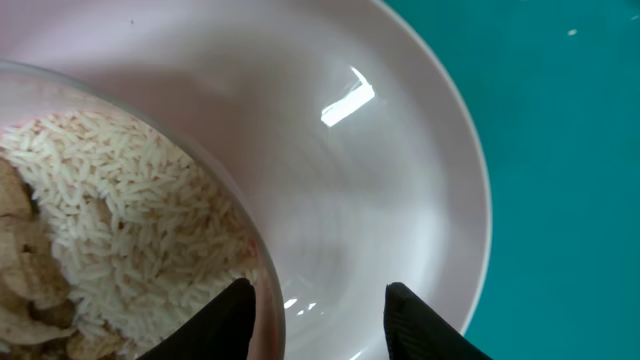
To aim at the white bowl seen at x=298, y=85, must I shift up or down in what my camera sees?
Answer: Up.
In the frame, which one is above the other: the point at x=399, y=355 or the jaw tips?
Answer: The jaw tips.
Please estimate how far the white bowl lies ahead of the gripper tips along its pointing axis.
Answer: 4.4 centimetres.
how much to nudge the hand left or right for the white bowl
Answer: Left by 0.7 centimetres.
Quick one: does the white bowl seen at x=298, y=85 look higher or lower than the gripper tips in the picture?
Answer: Higher.
